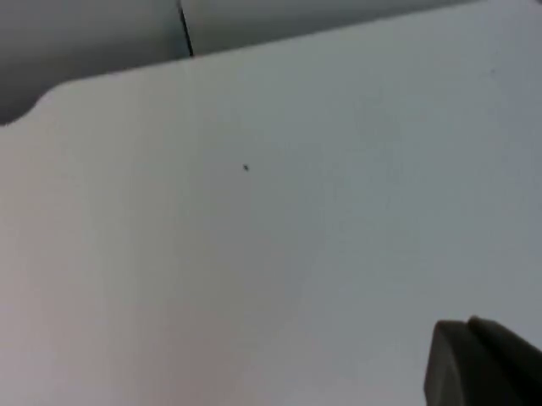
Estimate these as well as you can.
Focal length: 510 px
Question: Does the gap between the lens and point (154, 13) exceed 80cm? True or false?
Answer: false

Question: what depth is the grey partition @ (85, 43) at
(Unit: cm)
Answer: about 49cm

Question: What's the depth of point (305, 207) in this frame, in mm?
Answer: about 466mm

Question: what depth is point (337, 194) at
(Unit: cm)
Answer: about 47cm

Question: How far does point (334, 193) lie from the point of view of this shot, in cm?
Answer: about 47cm

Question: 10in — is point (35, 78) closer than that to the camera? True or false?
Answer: false

